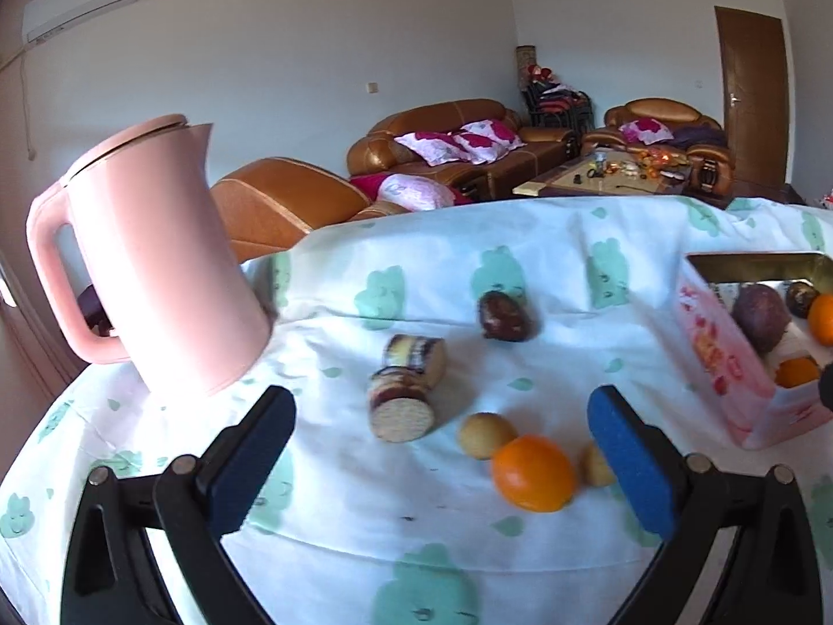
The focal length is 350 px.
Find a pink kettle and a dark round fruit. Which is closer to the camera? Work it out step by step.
Pink kettle: at (150, 263), depth: about 18.9 cm
Dark round fruit: at (504, 316), depth: about 23.9 cm
Compare the depths: 18.9 < 23.9
Closer to the camera: pink kettle
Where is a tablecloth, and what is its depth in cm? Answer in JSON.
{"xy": [439, 558], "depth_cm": 12.3}
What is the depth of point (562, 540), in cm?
12.1
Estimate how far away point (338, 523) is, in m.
0.14
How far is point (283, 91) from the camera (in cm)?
192.8
